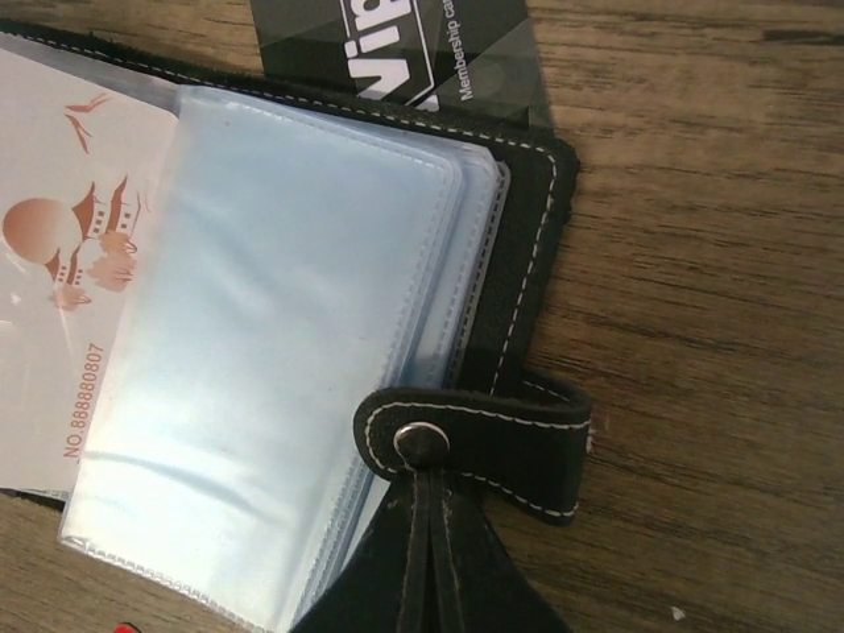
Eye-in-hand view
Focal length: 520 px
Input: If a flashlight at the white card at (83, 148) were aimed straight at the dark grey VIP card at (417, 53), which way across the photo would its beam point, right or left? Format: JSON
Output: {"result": "right"}
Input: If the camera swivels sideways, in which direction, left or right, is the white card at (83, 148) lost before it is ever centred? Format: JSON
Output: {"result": "right"}
